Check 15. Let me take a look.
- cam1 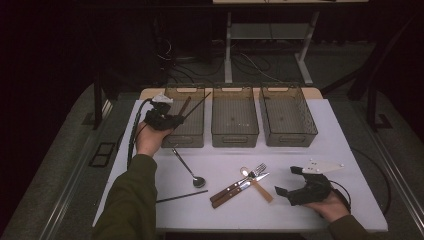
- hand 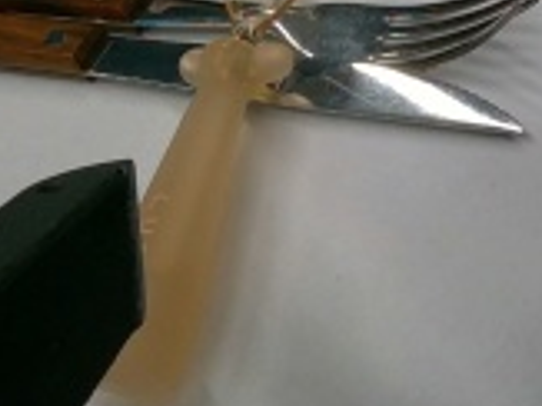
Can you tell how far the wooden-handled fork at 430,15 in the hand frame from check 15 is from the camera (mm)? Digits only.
166
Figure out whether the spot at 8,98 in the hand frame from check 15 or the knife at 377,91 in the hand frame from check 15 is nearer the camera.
knife at 377,91 in the hand frame from check 15
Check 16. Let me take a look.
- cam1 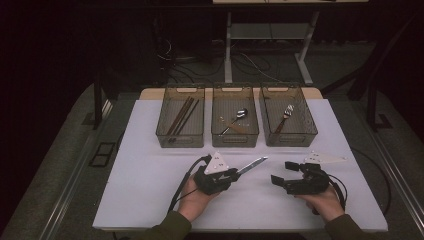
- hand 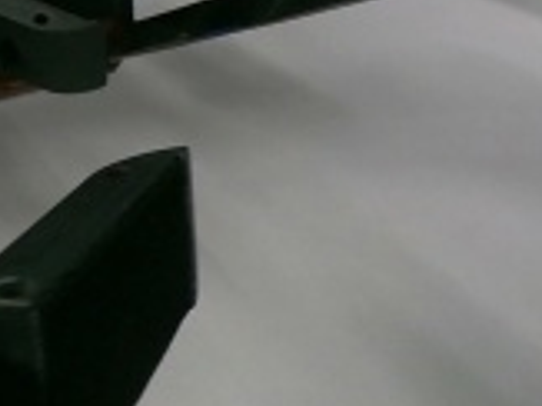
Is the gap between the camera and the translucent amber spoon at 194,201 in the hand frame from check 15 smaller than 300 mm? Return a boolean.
true
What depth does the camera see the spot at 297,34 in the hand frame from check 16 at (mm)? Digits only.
253
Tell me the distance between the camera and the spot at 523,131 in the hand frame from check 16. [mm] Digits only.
186
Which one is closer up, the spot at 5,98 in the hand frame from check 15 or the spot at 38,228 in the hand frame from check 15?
spot at 38,228 in the hand frame from check 15
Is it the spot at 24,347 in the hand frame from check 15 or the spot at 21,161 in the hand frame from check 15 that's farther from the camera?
spot at 21,161 in the hand frame from check 15
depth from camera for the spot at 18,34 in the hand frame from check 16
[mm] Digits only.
171
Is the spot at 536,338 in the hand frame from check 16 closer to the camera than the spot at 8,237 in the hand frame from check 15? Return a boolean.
false
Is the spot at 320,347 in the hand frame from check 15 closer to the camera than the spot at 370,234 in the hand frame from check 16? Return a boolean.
true
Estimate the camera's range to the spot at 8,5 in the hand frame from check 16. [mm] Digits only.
169
